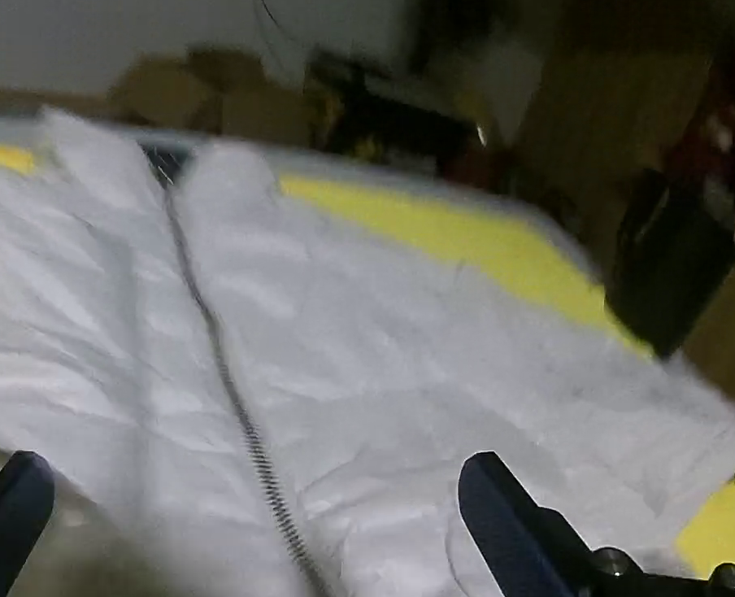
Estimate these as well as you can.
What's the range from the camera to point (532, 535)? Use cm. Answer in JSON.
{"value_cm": 8.4}

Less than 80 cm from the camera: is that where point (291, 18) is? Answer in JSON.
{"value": false}

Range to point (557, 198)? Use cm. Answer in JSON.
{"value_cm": 205.7}

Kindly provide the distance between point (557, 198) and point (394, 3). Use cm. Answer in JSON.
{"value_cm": 104.2}

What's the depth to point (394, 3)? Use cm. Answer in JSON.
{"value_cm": 180.0}

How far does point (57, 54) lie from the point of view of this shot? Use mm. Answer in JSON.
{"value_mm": 1375}

